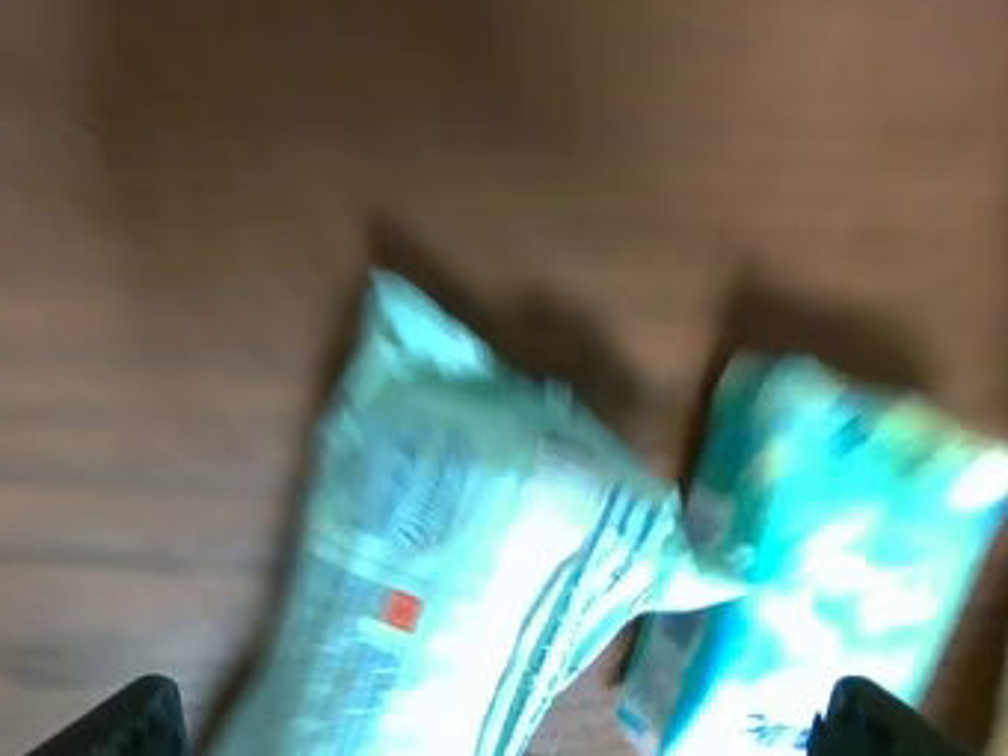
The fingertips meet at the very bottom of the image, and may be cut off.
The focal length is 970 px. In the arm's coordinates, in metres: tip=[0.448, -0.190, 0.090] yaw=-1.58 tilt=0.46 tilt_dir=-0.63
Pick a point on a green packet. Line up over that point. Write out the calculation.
Green packet: at (496, 544)
Where the gripper would land: (389, 585)
Error right in the image ≈ 0.016 m
Error up in the image ≈ 0.006 m
Image right, in the arm's axes = (cos(yaw), sin(yaw)) = (cos(-1.58), sin(-1.58)) = (-0.009, -1.000)
Image up, in the arm's axes = (-sin(yaw), cos(yaw)) = (1.000, -0.009)
Move = error right × image right + error up × image up = 0.016 × (-0.009, -1.000) + 0.006 × (1.000, -0.009) = (0.006, -0.016) m
New position = tip + move = (0.448, -0.190) + (0.006, -0.016) = (0.454, -0.206) m
Distance to move = √(0.006² + (-0.016)²) = 0.017 m
Lined up before the move (within 0.02 m)? 0.017 < 0.02, so yes
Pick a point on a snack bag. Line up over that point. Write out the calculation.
Snack bag: at (852, 496)
Where the gripper would land: (389, 585)
Error right in the image ≈ 0.079 m
Error up in the image ≈ 0.011 m
Image right, in the arm's axes = (cos(yaw), sin(yaw)) = (cos(-1.58), sin(-1.58)) = (-0.009, -1.000)
Image up, in the arm's axes = (-sin(yaw), cos(yaw)) = (1.000, -0.009)
Move = error right × image right + error up × image up = 0.079 × (-0.009, -1.000) + 0.011 × (1.000, -0.009) = (0.010, -0.079) m
New position = tip + move = (0.448, -0.190) + (0.010, -0.079) = (0.458, -0.269) m
Distance to move = √(0.010² + (-0.079)²) = 0.080 m
Lined up before the move (within 0.02 m)? 0.080 ≥ 0.02, so no
